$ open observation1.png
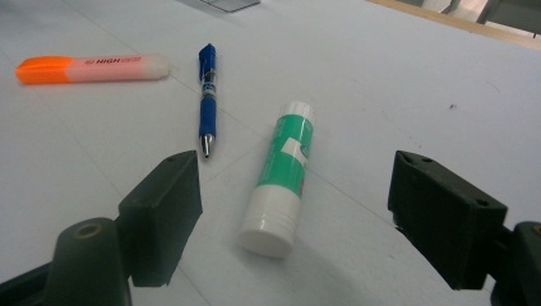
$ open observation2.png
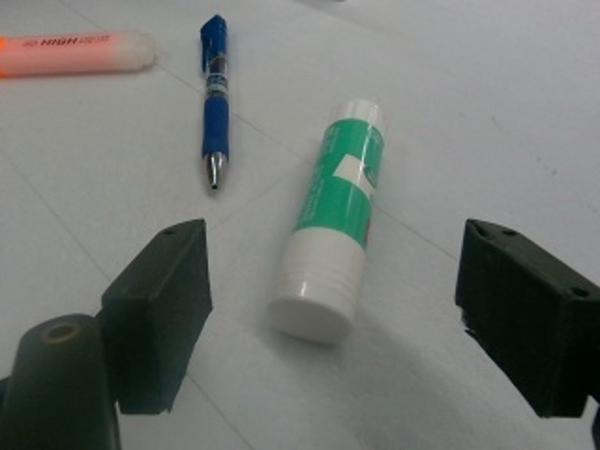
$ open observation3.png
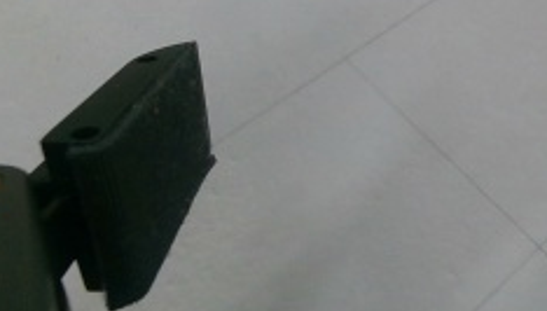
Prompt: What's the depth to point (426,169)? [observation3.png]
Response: About 15.8 centimeters from the camera.

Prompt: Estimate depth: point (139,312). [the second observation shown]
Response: The camera is 6.5 centimeters from point (139,312).

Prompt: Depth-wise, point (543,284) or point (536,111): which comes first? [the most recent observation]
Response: Closer: point (543,284)

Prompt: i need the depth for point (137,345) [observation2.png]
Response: Roughly 6.6 centimeters from the viewpoint.

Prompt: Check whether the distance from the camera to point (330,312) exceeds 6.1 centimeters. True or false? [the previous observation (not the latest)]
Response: True

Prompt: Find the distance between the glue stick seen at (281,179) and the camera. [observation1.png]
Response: Roughly 13.9 centimeters from the viewpoint.

